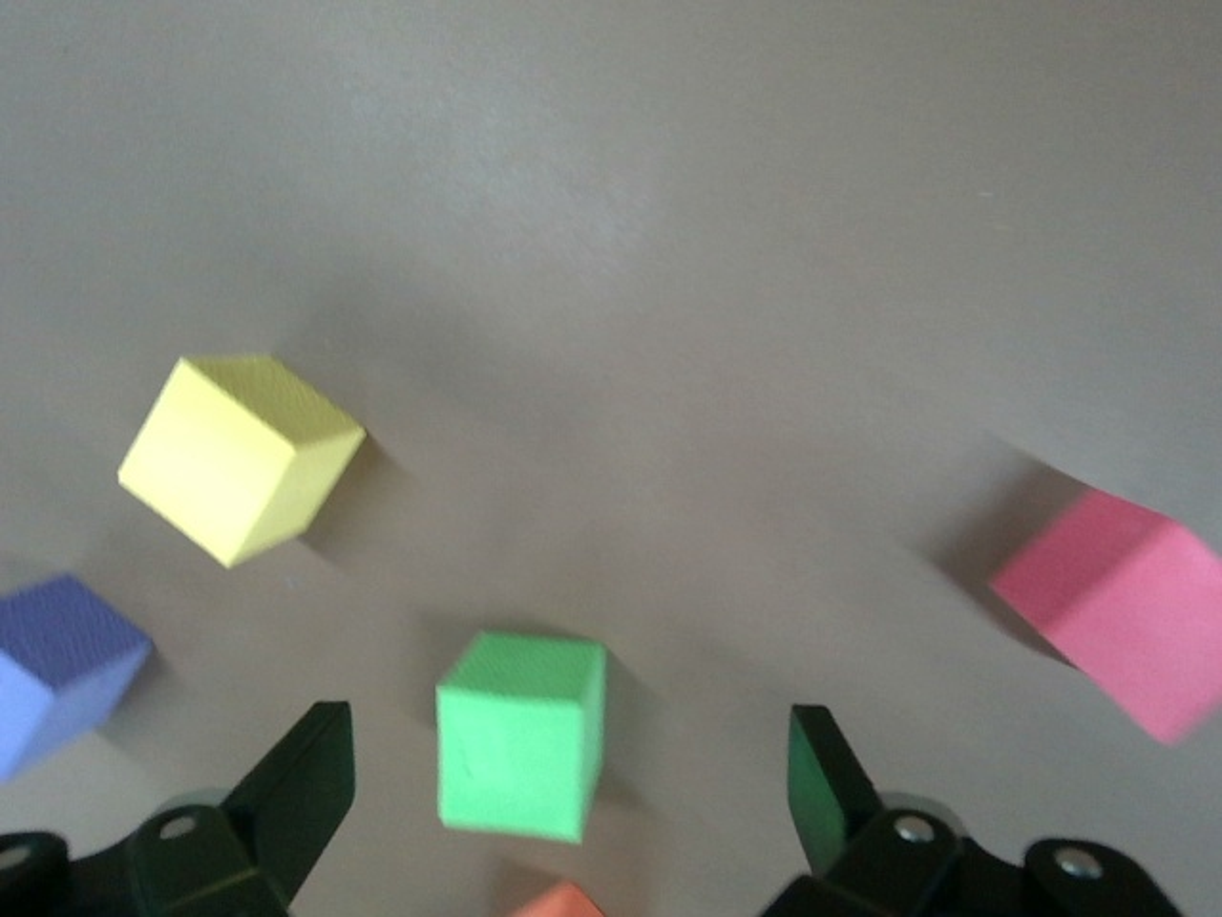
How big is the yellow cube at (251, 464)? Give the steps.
Real size ~ 8.6 cm
Edge pixels: (159, 395), (316, 513)
Size in pixels = sqrt((316 - 159)**2 + (513 - 395)**2) = 196 px
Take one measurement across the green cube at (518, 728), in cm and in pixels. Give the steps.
Real size ~ 8.5 cm
Edge pixels: (513, 834), (524, 636)
Size in pixels = sqrt((524 - 513)**2 + (834 - 636)**2) = 198 px
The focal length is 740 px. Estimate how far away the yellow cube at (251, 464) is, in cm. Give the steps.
Depth = focal length * real size / size in pixels = 740 * 8.6 / 196 = 32.5 cm
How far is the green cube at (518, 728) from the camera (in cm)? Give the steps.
Depth = focal length * real size / size in pixels = 740 * 8.5 / 198 = 31.8 cm
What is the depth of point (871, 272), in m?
0.31
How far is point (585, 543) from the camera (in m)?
0.35
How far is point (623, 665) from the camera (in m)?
0.35
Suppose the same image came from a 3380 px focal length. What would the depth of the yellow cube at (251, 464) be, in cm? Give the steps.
Depth = focal length * real size / size in pixels = 3380 * 8.6 / 196 = 148.3 cm
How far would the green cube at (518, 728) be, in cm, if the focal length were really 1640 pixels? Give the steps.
Depth = focal length * real size / size in pixels = 1640 * 8.5 / 198 = 70.4 cm
